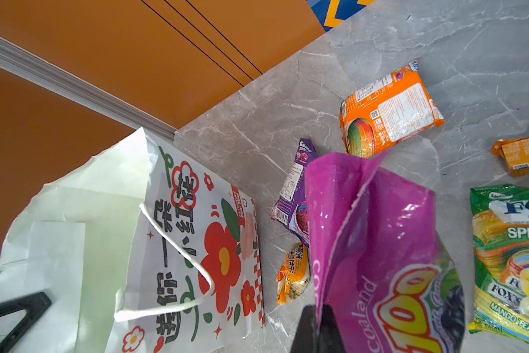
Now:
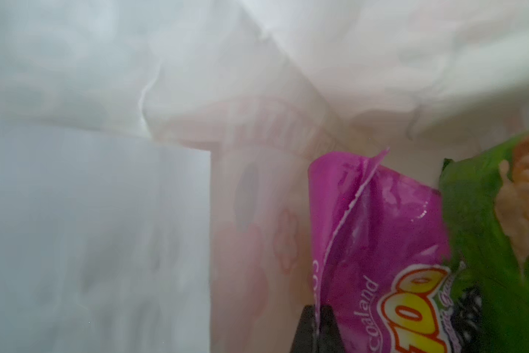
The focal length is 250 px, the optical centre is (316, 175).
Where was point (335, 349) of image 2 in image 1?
on the gripper
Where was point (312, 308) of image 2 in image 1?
on the gripper
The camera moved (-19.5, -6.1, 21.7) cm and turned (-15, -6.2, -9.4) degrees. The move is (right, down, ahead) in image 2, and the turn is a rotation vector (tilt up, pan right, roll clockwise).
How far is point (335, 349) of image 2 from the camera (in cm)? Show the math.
Same point in image 1: it moves with the camera, so can't triangulate
Depth ~ 7.0 cm
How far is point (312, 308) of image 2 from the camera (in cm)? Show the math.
Same point in image 1: it moves with the camera, so can't triangulate
Depth ~ 8.9 cm
